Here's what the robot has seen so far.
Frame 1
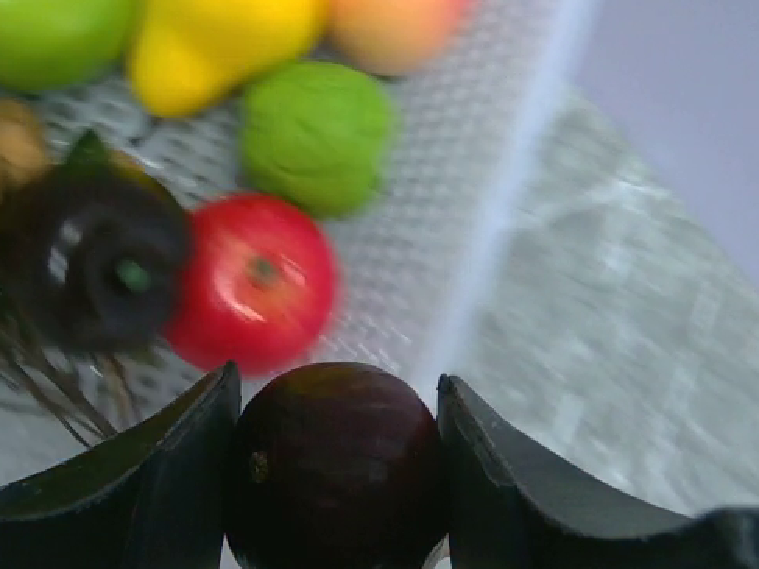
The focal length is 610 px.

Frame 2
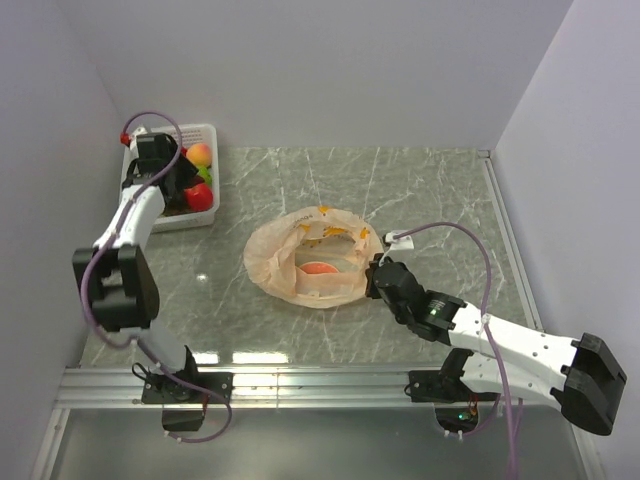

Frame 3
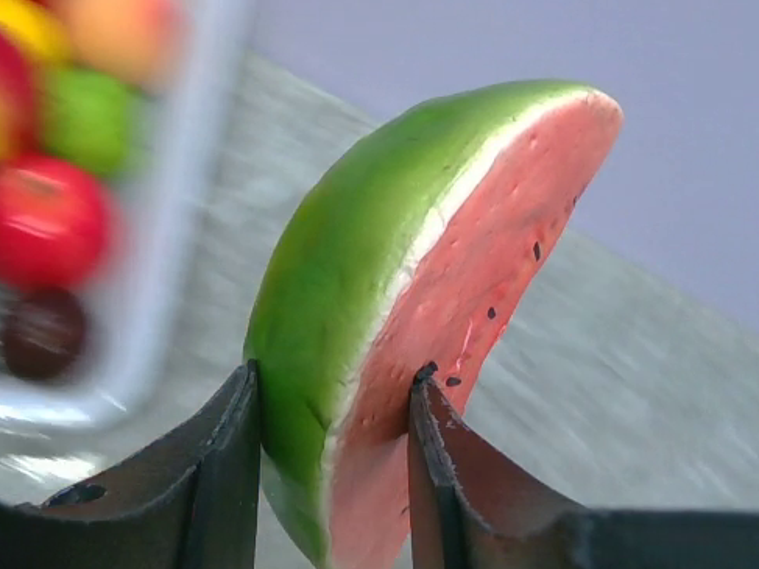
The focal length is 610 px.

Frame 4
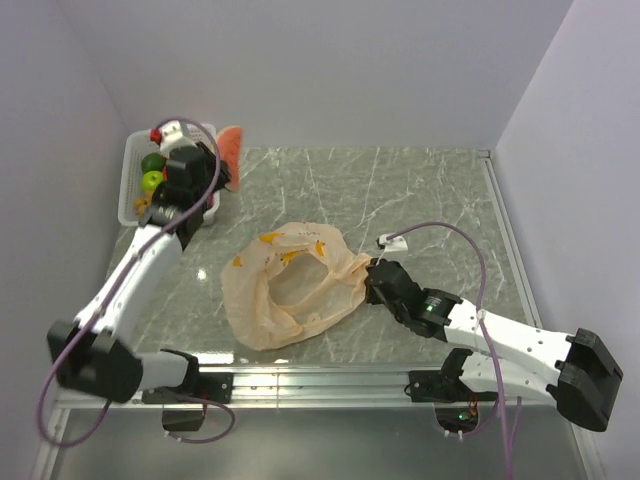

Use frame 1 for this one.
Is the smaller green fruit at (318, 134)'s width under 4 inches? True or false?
true

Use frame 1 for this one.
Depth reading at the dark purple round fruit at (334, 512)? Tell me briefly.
Depth: 4.4 inches.

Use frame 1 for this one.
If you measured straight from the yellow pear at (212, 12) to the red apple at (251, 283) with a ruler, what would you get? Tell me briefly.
My estimate is 4.1 inches.

